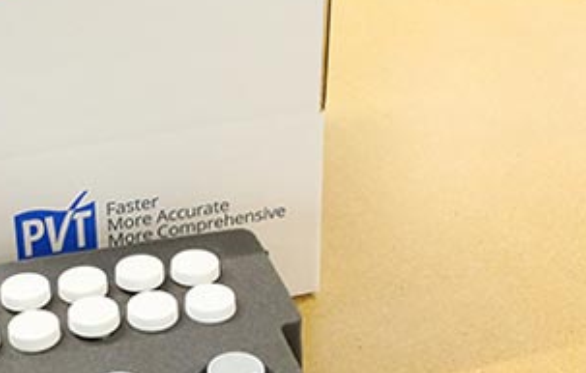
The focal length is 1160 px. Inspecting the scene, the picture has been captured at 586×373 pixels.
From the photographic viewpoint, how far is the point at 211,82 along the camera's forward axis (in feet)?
2.94

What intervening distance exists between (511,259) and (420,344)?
16cm

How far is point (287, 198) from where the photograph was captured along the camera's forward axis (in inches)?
38.1

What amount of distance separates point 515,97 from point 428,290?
40 centimetres

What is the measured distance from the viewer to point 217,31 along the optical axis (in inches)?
34.4

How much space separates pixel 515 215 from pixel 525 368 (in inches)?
9.2

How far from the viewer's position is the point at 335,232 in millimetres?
1118

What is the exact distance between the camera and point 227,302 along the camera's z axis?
807 millimetres

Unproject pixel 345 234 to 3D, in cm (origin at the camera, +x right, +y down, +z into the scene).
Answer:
(5, 5, 112)

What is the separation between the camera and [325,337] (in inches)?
38.6

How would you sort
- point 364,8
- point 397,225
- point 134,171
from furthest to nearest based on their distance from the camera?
point 364,8, point 397,225, point 134,171

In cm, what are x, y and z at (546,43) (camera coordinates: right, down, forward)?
(31, -18, 150)

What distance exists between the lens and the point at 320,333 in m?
0.99

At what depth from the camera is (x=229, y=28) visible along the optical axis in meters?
0.88

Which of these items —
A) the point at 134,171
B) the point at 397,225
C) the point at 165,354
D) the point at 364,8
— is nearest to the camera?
the point at 165,354

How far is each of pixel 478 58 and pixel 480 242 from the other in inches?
16.0

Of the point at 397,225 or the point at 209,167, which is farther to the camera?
the point at 397,225

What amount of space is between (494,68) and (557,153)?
21 cm

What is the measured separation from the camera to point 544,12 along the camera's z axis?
158cm

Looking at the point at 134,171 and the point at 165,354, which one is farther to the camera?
the point at 134,171

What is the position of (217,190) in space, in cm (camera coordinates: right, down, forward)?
(-6, 0, 94)

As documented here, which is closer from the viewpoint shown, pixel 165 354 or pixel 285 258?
pixel 165 354

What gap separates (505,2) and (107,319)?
98 cm
